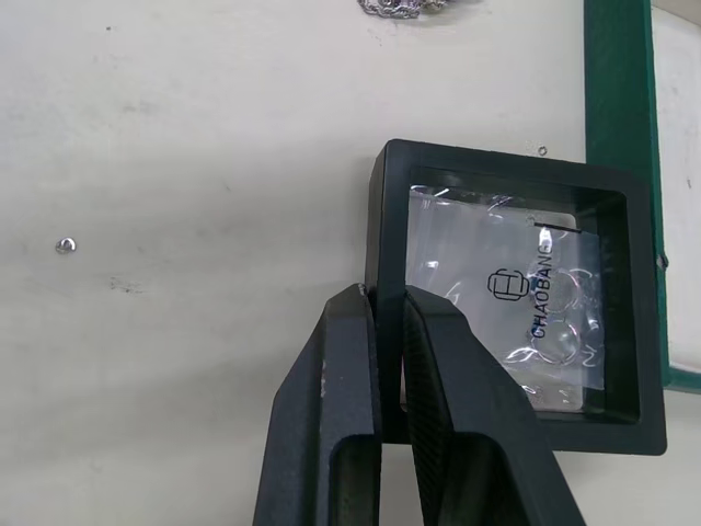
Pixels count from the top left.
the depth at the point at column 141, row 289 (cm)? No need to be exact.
10 cm
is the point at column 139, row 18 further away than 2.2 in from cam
yes
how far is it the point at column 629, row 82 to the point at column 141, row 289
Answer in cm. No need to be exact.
15 cm
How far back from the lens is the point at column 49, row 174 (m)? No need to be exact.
0.10 m
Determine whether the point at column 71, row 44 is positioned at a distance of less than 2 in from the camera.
no
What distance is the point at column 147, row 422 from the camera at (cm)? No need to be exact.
10 cm
